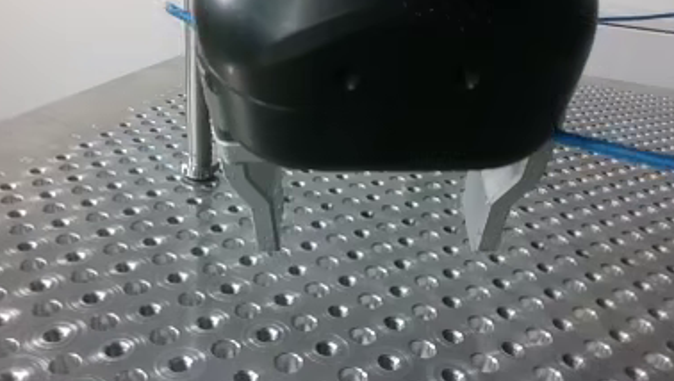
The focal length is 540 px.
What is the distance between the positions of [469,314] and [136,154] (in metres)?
0.198

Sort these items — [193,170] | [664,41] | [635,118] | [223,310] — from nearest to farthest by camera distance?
[223,310] < [193,170] < [635,118] < [664,41]

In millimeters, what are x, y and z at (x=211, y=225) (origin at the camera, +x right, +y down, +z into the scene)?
(-55, 15, 235)

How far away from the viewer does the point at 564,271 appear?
233 millimetres

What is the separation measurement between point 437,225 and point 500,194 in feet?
0.368

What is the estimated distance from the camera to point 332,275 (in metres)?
0.210

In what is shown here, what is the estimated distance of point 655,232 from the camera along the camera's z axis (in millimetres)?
281

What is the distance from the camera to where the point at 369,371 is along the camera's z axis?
0.164 m

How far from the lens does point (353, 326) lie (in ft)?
0.602

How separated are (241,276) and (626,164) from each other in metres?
0.295

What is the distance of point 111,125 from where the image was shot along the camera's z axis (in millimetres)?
333

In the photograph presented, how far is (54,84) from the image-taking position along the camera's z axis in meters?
1.345

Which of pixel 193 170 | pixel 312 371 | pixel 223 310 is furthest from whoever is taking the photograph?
pixel 193 170

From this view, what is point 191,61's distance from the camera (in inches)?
10.01

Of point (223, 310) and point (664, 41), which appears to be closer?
point (223, 310)

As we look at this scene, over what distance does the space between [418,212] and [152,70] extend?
298 millimetres

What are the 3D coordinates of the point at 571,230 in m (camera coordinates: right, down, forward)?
(0.117, 0.020, 0.271)

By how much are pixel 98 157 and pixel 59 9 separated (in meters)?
1.168

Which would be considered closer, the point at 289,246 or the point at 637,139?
the point at 289,246

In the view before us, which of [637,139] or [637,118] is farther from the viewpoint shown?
[637,118]

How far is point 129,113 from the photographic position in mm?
358

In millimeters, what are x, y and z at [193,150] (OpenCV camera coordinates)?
(-72, -20, 272)
